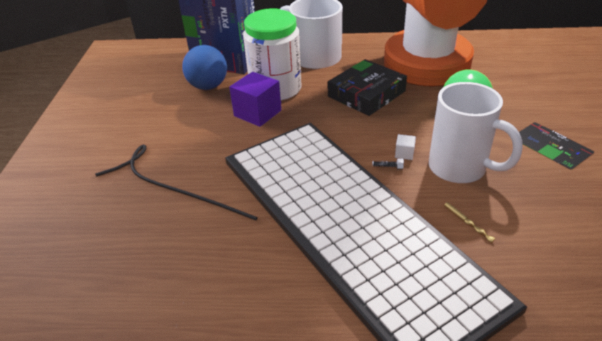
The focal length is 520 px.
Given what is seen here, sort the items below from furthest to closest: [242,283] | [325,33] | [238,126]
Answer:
[325,33] → [238,126] → [242,283]

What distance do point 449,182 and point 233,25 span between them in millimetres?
398

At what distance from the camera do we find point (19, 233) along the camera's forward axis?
1.933 ft

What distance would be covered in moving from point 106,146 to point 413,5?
468mm

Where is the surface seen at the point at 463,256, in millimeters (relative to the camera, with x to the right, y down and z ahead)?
(162, 86, 520)

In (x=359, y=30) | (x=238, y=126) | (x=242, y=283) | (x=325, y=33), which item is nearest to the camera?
(x=242, y=283)

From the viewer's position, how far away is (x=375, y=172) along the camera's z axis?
2.111 ft

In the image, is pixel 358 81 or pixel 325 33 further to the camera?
pixel 325 33

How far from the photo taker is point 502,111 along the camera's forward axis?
2.404ft

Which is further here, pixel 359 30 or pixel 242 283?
pixel 359 30

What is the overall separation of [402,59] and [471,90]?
0.192 m

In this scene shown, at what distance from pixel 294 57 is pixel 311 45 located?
0.093 m

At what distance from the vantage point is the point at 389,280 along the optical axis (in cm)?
49.8

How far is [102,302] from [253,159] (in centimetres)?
23.9

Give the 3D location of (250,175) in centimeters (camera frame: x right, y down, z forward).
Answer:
(-6.0, 0.6, 62.8)

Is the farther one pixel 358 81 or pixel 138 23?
pixel 138 23

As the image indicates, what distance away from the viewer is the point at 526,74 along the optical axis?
31.71 inches

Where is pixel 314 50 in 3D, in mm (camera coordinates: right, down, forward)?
(21, -189, 825)

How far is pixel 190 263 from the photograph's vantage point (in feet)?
1.791

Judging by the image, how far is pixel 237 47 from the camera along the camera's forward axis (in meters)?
0.810

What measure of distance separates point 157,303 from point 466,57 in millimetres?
560

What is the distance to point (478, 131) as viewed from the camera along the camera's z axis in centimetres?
57.4

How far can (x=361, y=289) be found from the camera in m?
0.491
